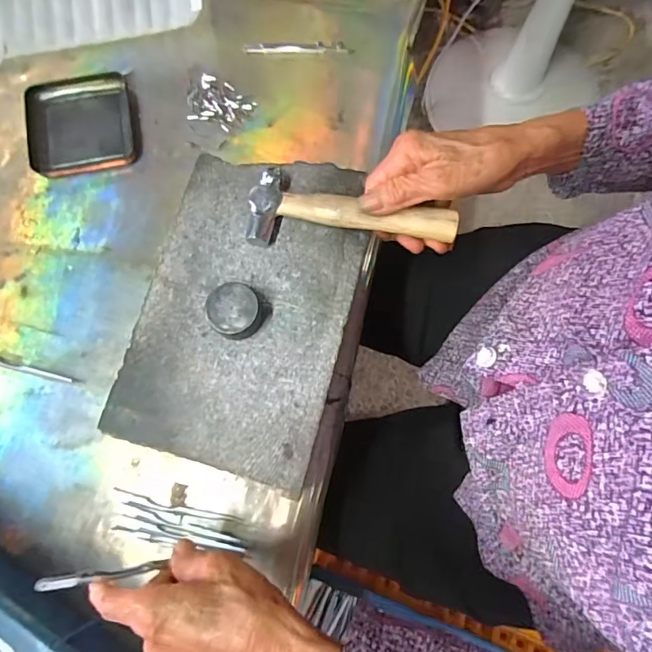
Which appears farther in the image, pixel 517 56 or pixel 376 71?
pixel 517 56

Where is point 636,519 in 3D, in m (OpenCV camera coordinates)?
(0.126, 0.078, 0.188)

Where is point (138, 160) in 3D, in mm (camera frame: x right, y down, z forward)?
(-184, -163, 455)

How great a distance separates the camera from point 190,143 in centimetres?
45.7

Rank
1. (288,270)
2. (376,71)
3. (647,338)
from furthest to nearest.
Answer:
(376,71)
(288,270)
(647,338)

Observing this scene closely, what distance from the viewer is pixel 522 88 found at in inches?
39.60

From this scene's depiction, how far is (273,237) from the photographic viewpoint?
0.362 meters

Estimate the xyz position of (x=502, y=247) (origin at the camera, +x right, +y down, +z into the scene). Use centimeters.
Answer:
(18.4, -8.2, 48.6)

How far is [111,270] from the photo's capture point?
42.4 cm

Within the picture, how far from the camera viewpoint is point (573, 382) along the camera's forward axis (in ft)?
0.801

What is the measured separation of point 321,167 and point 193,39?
23.9 cm

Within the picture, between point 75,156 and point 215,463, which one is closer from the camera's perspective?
point 215,463

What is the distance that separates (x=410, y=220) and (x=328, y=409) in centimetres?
16.6

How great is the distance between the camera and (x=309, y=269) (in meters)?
0.353

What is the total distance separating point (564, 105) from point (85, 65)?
98.5 cm

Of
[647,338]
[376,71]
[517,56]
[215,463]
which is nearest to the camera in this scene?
[647,338]

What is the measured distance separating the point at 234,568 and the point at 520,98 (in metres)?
1.109

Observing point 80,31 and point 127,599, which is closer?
point 127,599

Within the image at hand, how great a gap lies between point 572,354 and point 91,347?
1.223ft

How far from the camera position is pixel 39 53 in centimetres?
48.5

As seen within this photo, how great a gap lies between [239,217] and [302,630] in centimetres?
28.0

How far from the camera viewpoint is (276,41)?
0.474 m

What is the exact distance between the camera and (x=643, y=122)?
29.2 cm
